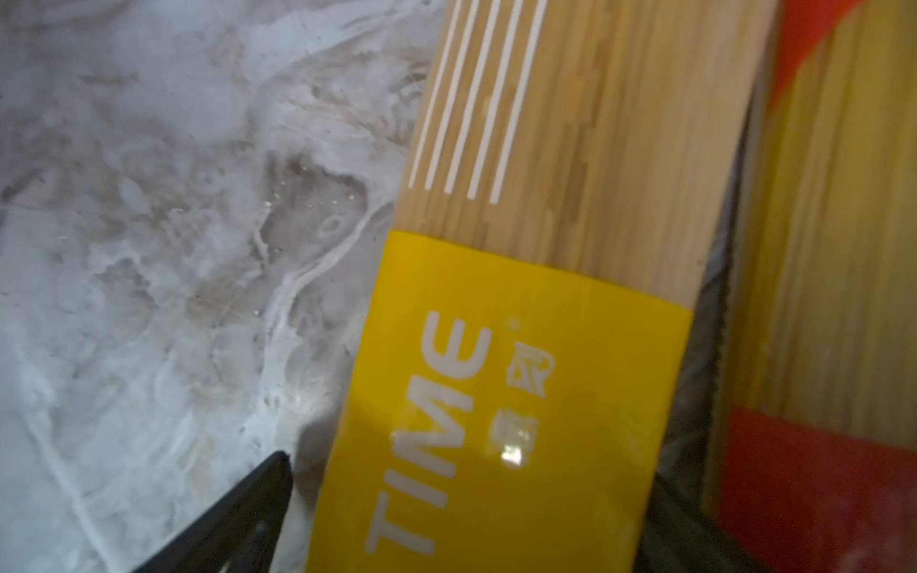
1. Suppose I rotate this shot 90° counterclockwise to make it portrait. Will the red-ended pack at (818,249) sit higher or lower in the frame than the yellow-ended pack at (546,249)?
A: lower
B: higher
B
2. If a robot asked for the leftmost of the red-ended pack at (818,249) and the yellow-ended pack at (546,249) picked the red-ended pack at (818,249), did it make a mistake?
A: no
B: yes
B
